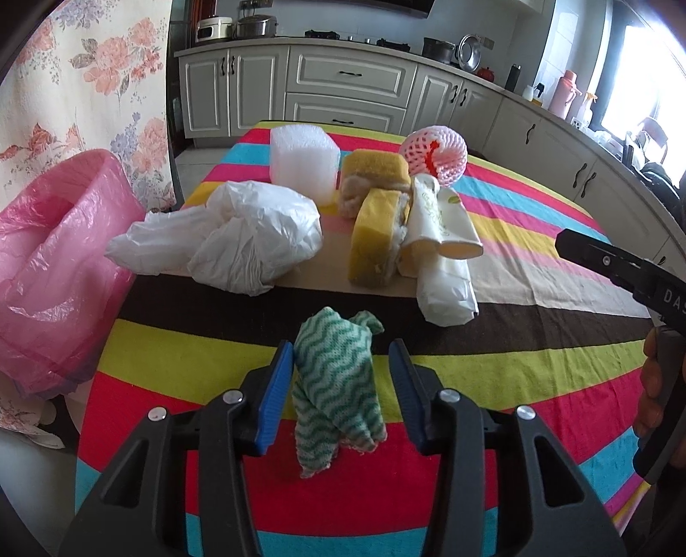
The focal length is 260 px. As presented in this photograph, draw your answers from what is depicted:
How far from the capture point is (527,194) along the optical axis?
372mm

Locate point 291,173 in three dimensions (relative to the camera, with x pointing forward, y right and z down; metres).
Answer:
(0.201, -0.040, -0.089)

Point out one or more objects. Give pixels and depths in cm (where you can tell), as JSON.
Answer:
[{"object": "striped tablecloth", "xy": [492, 363], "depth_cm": 15.9}, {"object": "pink-lined bin", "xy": [55, 273]}, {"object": "green-and-white cloth", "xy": [333, 385], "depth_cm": 10.9}]

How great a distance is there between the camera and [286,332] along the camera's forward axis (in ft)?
0.52

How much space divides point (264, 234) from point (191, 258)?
0.05 meters

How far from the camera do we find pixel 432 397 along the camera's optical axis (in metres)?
0.08

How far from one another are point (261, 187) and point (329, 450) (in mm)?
138

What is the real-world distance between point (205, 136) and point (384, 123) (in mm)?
1231

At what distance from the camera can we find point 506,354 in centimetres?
16.5

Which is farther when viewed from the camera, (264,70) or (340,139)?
(264,70)

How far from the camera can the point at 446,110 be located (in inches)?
51.01

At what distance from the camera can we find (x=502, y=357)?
163 mm

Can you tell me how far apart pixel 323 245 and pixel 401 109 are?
1.57 metres

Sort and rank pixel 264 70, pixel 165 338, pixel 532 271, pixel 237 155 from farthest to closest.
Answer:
pixel 264 70 → pixel 237 155 → pixel 532 271 → pixel 165 338

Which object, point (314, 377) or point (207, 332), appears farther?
point (207, 332)

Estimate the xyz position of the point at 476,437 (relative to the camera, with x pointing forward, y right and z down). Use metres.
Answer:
(0.056, 0.037, 0.042)

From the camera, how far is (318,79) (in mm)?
1213

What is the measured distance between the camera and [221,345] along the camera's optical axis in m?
0.14
